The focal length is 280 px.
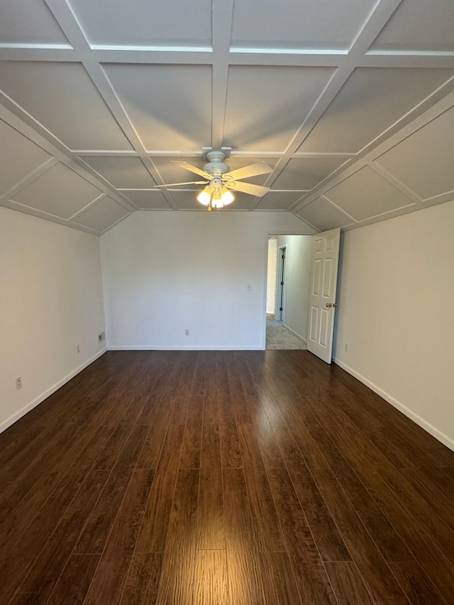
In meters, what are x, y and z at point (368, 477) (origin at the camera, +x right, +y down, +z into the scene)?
(1.03, 1.29, 2.01)

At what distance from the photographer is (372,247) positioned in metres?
3.58

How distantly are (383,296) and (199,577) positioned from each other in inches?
124

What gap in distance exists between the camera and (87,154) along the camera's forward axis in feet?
7.91

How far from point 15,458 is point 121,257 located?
3351 mm

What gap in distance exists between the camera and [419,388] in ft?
8.97

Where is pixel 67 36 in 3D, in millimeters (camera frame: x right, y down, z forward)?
(-706, -1169, 1270)

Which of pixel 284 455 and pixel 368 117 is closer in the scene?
pixel 368 117

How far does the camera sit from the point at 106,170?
9.22 ft

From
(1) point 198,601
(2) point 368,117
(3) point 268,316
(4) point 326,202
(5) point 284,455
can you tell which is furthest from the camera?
(3) point 268,316

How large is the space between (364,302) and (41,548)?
12.7 feet

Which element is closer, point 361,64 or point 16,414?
point 361,64

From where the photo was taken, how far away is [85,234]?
4.20 meters

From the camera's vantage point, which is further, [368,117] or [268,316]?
[268,316]

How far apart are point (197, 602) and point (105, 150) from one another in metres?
2.99

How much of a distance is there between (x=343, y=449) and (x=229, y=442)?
96 centimetres

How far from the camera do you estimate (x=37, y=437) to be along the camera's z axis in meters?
2.37

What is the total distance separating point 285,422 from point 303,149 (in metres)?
2.46

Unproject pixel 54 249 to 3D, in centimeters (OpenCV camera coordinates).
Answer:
(-213, -64, 339)

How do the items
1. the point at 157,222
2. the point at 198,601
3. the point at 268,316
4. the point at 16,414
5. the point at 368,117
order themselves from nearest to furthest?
the point at 198,601 < the point at 368,117 < the point at 16,414 < the point at 157,222 < the point at 268,316

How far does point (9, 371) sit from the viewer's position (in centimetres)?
256

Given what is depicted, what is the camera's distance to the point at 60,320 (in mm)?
3477

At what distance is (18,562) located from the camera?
4.35ft
